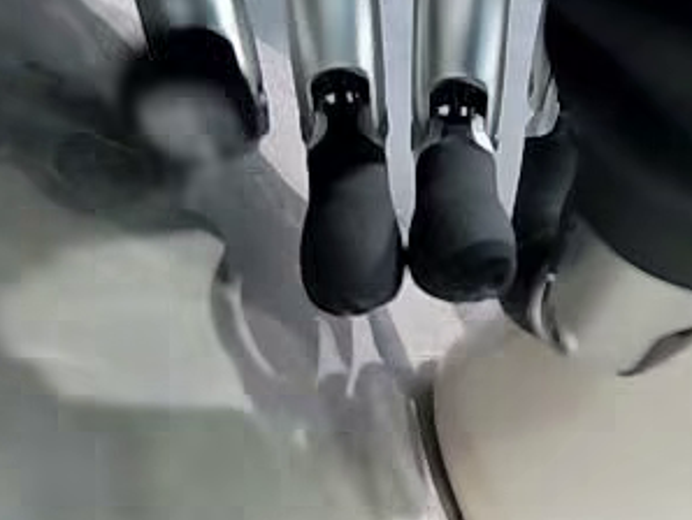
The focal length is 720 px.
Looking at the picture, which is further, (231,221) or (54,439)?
(231,221)

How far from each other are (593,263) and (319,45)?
6.6 cm

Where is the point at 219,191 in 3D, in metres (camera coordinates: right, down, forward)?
(-0.025, -0.014, 0.147)

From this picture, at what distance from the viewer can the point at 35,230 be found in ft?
0.31

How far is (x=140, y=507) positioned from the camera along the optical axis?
8.7 cm

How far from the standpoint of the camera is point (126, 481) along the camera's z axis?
0.09 m

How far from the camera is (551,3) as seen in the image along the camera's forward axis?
0.07 metres

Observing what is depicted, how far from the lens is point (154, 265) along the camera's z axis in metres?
0.11

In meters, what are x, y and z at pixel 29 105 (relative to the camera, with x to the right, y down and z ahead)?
(-0.045, -0.023, 0.109)

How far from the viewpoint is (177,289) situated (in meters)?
0.12

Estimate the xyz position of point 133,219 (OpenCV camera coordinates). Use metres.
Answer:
(-0.032, -0.006, 0.115)

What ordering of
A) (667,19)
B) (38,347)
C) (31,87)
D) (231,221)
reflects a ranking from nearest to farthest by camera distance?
(667,19), (38,347), (31,87), (231,221)

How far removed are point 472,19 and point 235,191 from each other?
61 mm

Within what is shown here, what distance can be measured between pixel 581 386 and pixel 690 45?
0.372ft

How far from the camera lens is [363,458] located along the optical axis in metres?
0.14

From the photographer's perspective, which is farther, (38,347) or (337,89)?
(337,89)

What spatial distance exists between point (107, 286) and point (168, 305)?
1.2cm

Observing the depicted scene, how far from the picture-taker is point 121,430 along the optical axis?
8.9 centimetres

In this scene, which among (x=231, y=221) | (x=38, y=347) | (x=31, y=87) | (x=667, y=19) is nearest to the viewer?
(x=667, y=19)

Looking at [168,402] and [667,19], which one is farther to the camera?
[168,402]

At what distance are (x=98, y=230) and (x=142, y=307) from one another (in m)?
0.01

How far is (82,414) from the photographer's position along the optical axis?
0.278 feet
